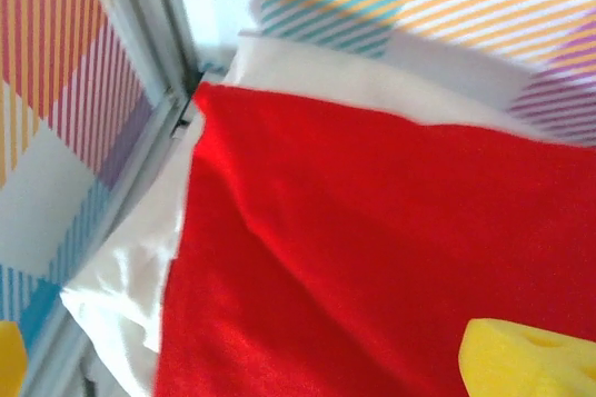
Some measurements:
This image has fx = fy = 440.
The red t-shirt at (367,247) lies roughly 5.8 inches from the fingertips.
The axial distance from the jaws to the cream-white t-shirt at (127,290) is 5.1 inches.
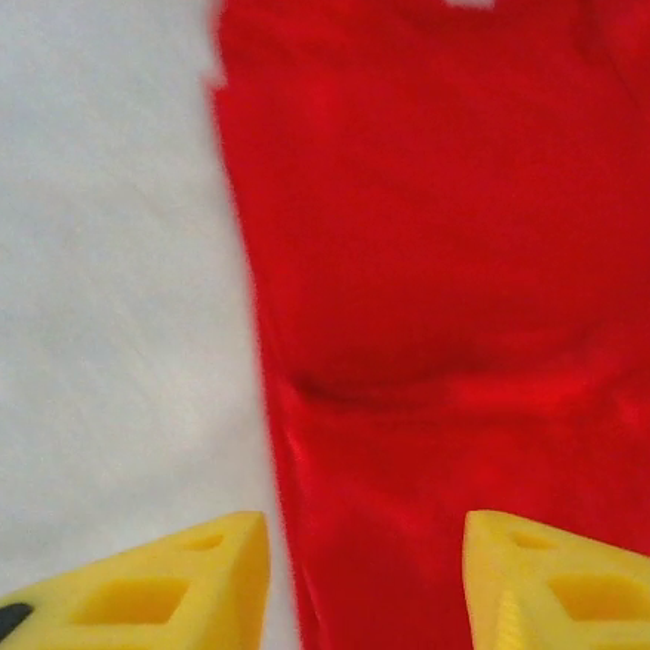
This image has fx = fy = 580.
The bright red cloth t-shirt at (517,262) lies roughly 8.2 inches from the fingertips.
